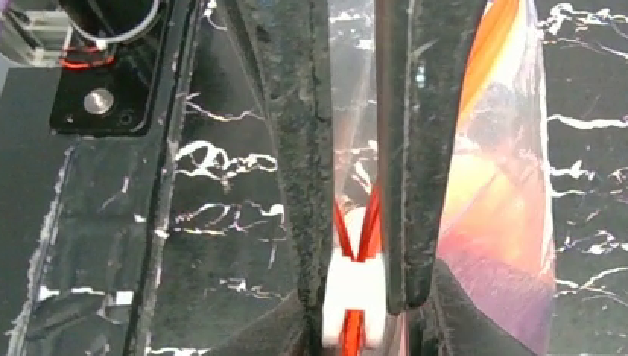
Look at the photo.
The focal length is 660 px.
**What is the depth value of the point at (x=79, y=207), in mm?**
It's about 469 mm away.

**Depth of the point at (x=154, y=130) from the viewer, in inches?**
It's 19.1 in away.

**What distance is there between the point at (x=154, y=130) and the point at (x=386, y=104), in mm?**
Around 414 mm, point to point.

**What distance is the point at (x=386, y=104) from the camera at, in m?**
Looks like 0.089 m.

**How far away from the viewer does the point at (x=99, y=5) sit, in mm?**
Somewhere near 468 mm.

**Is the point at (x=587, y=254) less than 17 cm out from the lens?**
No

